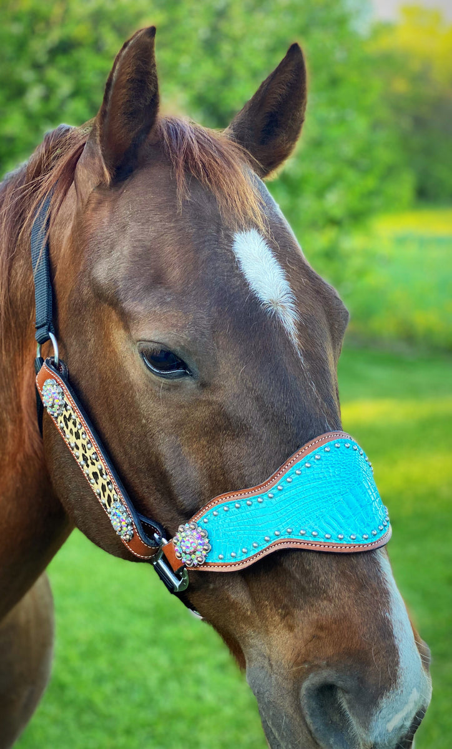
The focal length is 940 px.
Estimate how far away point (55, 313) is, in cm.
84.6
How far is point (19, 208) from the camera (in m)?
0.912
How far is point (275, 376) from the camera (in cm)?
76.6
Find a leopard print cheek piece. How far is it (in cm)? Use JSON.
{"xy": [92, 460], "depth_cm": 81.9}
